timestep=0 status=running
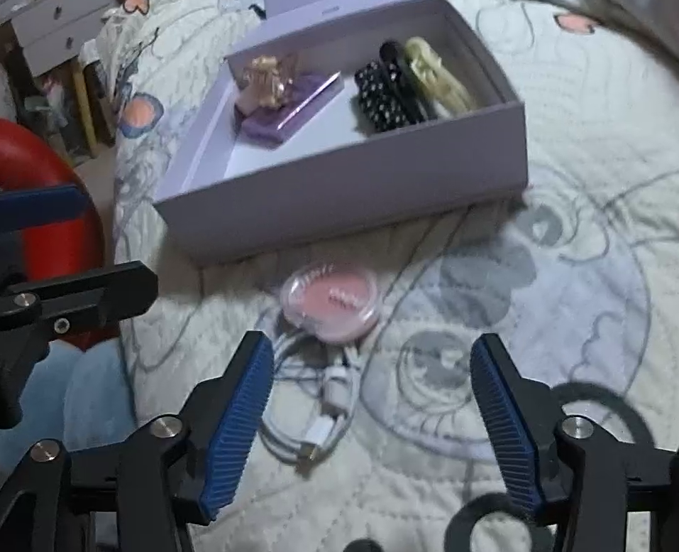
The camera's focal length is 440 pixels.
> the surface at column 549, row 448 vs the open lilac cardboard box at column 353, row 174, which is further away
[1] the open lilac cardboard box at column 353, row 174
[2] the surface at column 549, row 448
[1] the open lilac cardboard box at column 353, row 174
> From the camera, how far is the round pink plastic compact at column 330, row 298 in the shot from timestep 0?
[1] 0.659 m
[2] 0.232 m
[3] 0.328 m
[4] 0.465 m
[2] 0.232 m
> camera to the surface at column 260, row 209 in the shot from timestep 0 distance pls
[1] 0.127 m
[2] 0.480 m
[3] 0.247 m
[3] 0.247 m
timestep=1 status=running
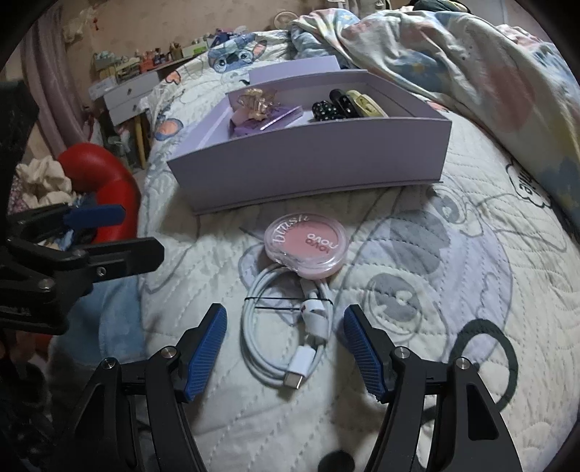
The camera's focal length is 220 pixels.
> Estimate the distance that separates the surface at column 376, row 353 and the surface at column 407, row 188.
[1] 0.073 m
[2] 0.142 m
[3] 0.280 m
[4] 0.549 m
[2] 0.142 m
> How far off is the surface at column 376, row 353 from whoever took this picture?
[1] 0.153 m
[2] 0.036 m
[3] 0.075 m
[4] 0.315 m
[3] 0.075 m
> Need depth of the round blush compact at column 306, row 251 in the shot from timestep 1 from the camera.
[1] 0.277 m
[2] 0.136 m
[2] 0.136 m
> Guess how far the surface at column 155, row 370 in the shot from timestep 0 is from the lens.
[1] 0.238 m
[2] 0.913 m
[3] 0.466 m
[1] 0.238 m
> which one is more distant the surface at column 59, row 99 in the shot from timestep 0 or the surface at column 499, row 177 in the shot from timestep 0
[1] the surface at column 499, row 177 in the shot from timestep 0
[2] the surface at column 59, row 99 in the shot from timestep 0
[2] the surface at column 59, row 99 in the shot from timestep 0
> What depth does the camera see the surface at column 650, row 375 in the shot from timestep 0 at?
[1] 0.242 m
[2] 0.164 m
[2] 0.164 m
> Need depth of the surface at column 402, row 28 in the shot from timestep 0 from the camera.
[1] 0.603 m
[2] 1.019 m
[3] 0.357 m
[3] 0.357 m
